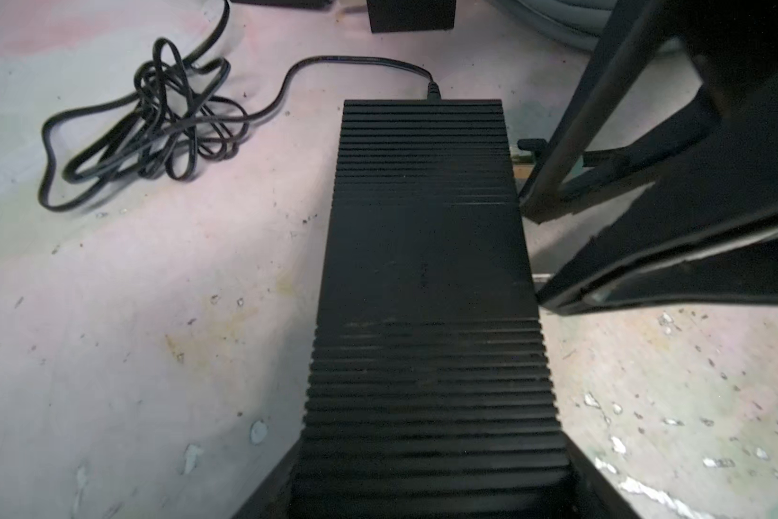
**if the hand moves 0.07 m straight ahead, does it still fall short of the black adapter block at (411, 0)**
yes

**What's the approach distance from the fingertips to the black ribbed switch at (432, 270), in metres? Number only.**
0.026

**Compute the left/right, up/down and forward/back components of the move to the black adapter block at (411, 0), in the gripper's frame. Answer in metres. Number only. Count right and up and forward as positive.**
-0.008, 0.128, 0.150

